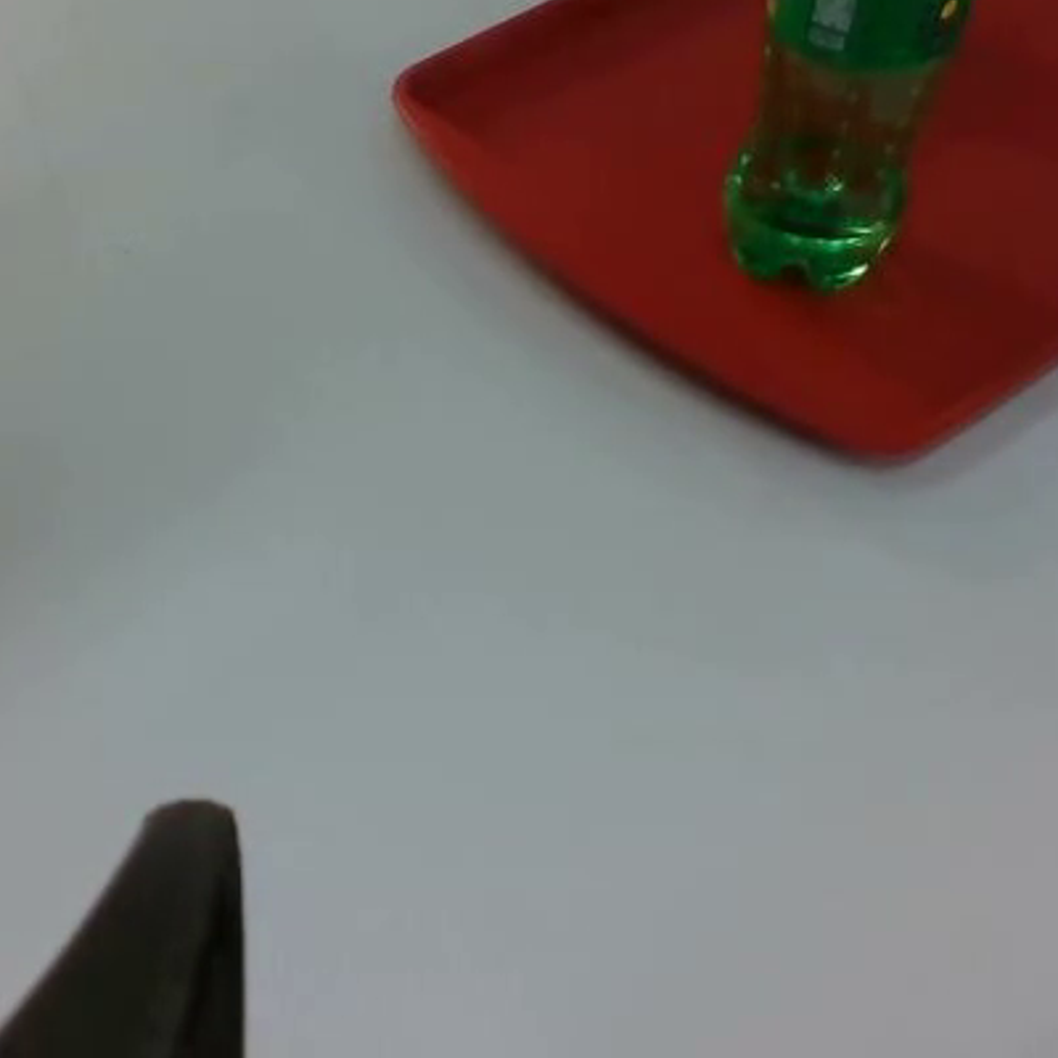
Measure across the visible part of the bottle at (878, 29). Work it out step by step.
Actual size ~ 5.9 cm
Endpoints: (768, 6), (957, 47)
Apparent size = sqrt((957 - 768)**2 + (47 - 6)**2) = 193 px
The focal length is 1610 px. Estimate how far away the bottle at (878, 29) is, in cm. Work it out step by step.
Depth = focal length * actual size / apparent size = 1610 * 5.9 / 193 = 49.2 cm
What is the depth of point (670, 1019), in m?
0.40
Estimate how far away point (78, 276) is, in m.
0.59
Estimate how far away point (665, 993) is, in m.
0.41
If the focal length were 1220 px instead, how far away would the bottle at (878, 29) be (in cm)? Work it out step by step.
Depth = focal length * actual size / apparent size = 1220 * 5.9 / 193 = 37.3 cm
